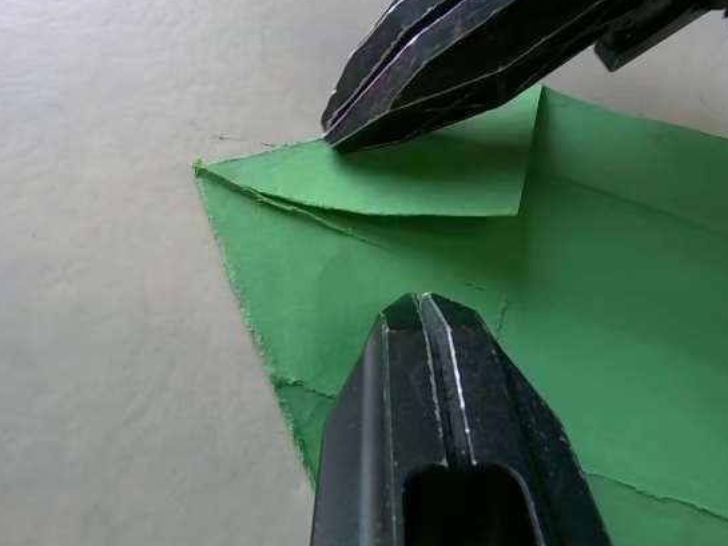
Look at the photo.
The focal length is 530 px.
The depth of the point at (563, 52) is 10 cm.
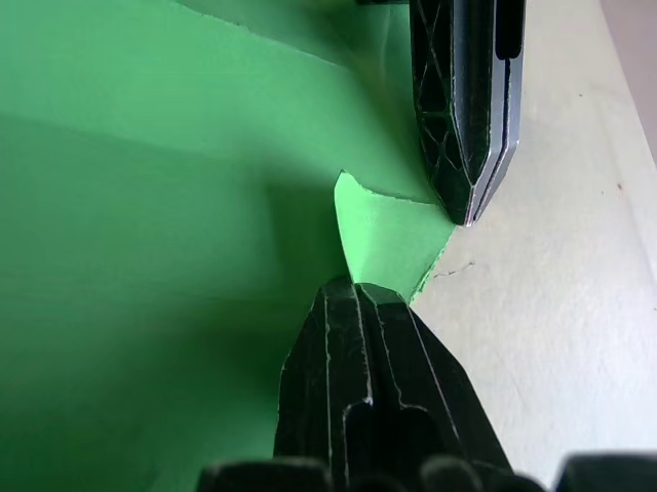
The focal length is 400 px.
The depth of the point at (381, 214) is 12 cm.
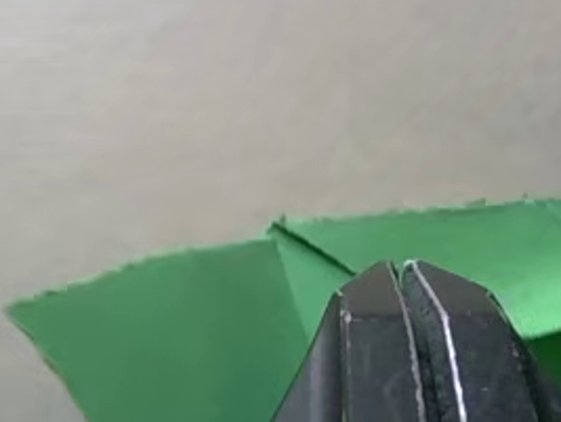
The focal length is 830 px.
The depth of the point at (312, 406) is 7 cm.
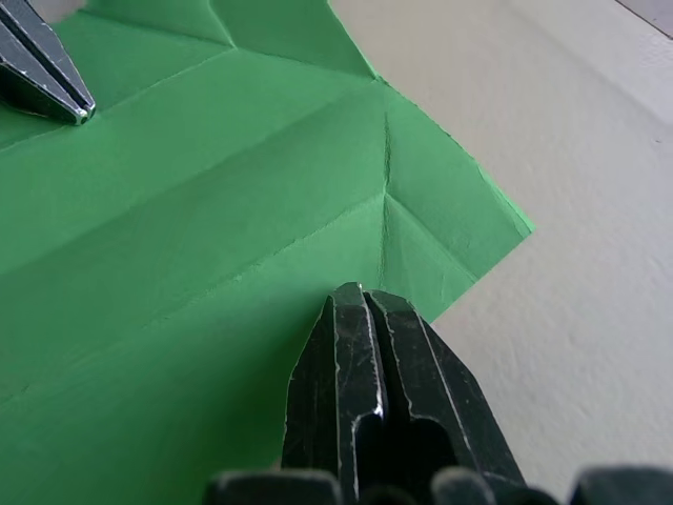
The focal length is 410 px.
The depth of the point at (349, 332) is 7 cm.
